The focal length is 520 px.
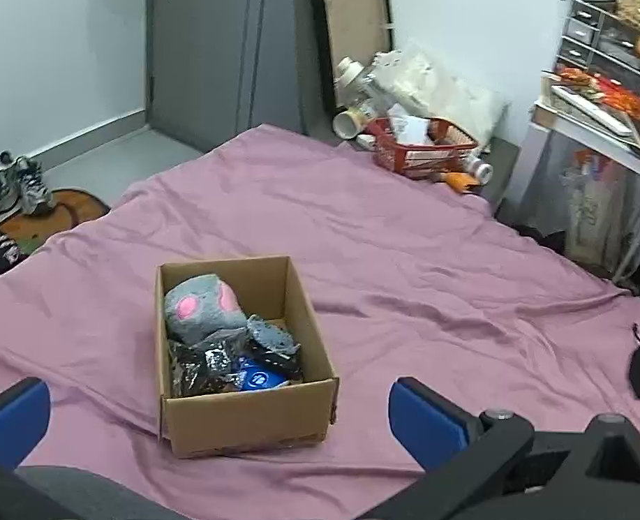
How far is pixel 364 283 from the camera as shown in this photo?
0.694 metres

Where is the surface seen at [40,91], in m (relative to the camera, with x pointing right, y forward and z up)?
(-0.872, 1.418, 0.549)

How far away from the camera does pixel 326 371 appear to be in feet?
1.513

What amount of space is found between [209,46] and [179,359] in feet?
4.591

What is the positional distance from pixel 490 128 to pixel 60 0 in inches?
51.08

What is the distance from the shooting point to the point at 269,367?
0.520 metres

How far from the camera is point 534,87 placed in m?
1.160

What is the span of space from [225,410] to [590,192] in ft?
3.210

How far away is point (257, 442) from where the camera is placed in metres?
0.454

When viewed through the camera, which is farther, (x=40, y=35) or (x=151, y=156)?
(x=151, y=156)

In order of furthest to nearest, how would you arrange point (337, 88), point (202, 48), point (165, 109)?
point (165, 109) → point (202, 48) → point (337, 88)

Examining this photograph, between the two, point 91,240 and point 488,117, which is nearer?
point 91,240

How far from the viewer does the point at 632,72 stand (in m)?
0.901

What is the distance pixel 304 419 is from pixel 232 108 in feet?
4.679

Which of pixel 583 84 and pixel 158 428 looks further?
pixel 583 84

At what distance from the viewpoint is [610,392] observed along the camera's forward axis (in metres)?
0.602

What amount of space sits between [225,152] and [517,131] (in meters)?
0.774

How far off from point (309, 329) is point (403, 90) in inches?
29.76

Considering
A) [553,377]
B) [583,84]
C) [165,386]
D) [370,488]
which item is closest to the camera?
[165,386]

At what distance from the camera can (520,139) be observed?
124.6cm

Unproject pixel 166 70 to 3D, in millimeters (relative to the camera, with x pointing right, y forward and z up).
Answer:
(-542, 1751, 697)

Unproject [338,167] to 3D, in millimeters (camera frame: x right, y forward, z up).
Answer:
(35, 919, 163)

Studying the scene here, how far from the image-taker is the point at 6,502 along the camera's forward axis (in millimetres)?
57
